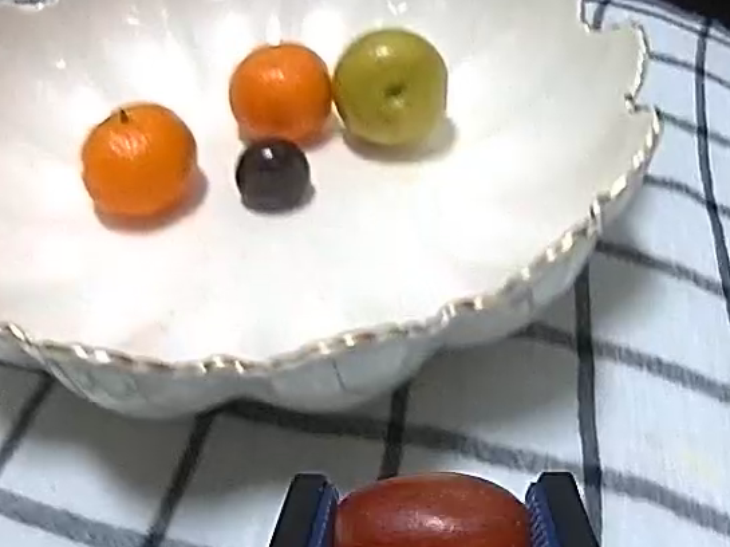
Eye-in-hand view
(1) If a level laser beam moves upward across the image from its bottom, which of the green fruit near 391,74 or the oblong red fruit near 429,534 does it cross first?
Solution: the oblong red fruit
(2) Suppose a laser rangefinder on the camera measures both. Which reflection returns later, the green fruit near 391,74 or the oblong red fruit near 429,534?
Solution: the green fruit
